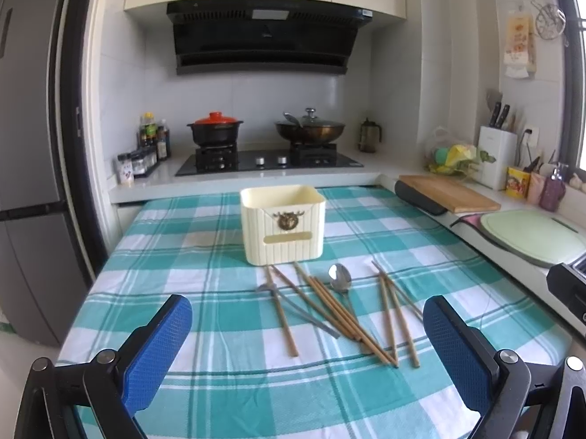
Question: Work out the camera-relative left/right, up/down and forward/back move that takes the cream ribbed holder box at pixel 282,218 to the spot where the metal spoon at pixel 265,286 is.
(a) right by 28 mm, then up by 119 mm, then back by 43 mm (b) left by 28 mm, then up by 119 mm, then back by 43 mm (c) left by 28 mm, then down by 119 mm, then back by 43 mm (d) right by 28 mm, then down by 119 mm, then back by 43 mm
Answer: c

Question: is the cream ribbed holder box at pixel 282,218 narrow enough for a gripper opening of 400 mm?
(a) Yes (b) No
Answer: a

